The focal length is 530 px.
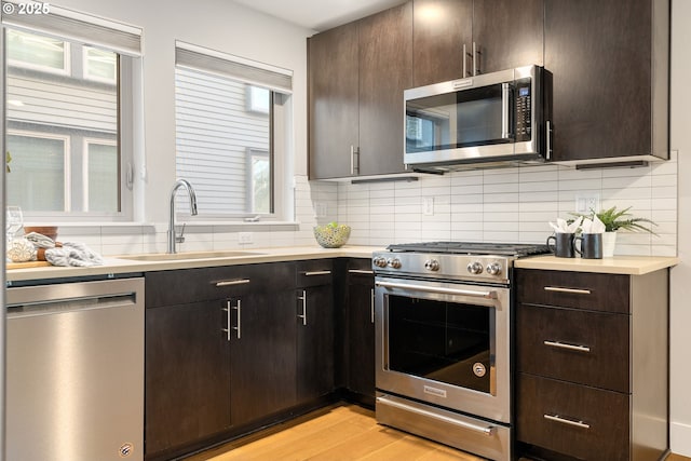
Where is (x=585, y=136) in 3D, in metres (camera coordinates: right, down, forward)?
(1.12, -0.44, 2.45)

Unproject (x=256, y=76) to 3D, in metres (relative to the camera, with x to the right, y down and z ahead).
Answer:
(-0.58, -1.01, 3.46)

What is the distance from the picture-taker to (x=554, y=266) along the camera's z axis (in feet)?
7.39

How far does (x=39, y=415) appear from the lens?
1.92m

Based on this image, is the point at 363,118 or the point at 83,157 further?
the point at 363,118

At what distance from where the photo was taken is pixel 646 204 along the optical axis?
8.41 ft

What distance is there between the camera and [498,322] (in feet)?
7.84

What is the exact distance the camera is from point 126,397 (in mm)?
2170

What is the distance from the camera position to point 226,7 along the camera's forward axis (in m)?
3.27

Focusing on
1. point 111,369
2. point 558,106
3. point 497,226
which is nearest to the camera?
point 111,369

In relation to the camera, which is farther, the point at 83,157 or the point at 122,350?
the point at 83,157

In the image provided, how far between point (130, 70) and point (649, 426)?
313 centimetres

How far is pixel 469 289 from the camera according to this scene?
247 cm

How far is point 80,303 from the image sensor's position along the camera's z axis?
2045 mm

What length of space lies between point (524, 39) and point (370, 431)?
7.06ft

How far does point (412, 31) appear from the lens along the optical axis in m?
3.11

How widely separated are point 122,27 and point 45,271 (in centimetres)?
148

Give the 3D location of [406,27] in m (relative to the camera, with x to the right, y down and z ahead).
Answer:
(0.36, -1.21, 3.15)

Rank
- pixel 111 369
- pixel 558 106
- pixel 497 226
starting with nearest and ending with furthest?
pixel 111 369, pixel 558 106, pixel 497 226

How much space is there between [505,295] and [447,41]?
1465 millimetres

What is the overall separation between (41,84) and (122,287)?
124 centimetres

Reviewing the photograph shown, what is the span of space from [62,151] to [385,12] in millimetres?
2027

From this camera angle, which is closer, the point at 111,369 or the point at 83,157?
the point at 111,369
